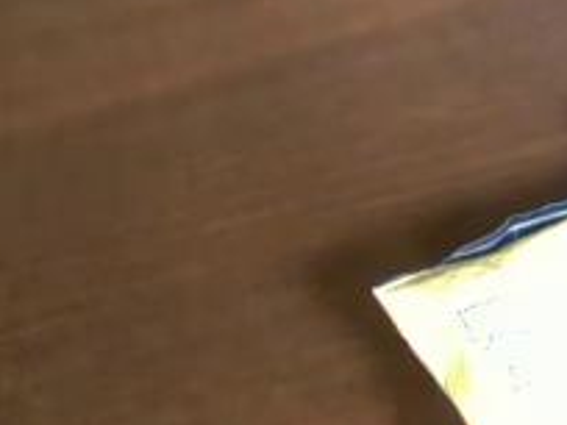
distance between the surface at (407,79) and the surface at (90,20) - 0.170 m.
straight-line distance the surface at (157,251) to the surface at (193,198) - 0.030 m.
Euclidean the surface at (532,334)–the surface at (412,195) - 0.097 m.
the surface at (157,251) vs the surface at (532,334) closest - The surface at (532,334).
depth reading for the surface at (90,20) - 0.474 m.
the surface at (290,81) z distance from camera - 0.441 m.
